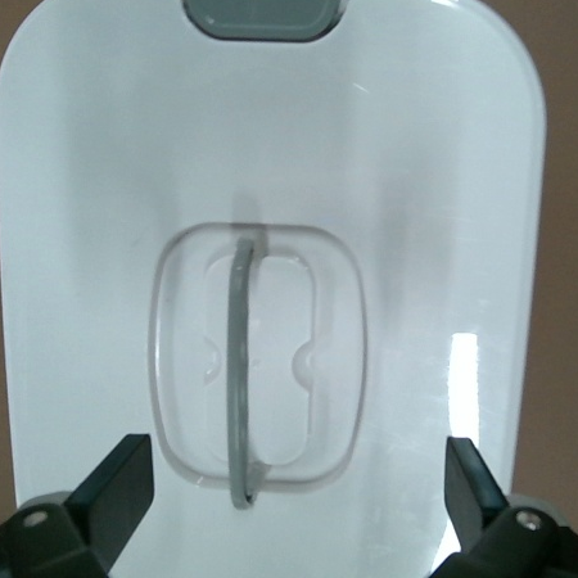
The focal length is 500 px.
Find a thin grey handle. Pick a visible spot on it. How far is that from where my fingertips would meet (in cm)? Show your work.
Where the fingertips would meet: pixel (299, 463), depth ≈ 16.4 cm
Thin grey handle: pixel (244, 472), depth ≈ 21.4 cm
Forward = object depth − fingertip depth = 21.4 − 16.4 = 5.0 cm
Right of the fingertips ≈ -2.7 cm
Down from the fingertips ≈ 2.3 cm
Straight-line distance = √(forward² + right² + down²) = √(5.0² + (-2.7)² + 2.3²) = 6.1 cm
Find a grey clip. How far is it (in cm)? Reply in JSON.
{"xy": [251, 0], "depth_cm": 19.3}
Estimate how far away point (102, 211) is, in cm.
21.5
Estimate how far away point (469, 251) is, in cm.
21.2
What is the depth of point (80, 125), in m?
0.207
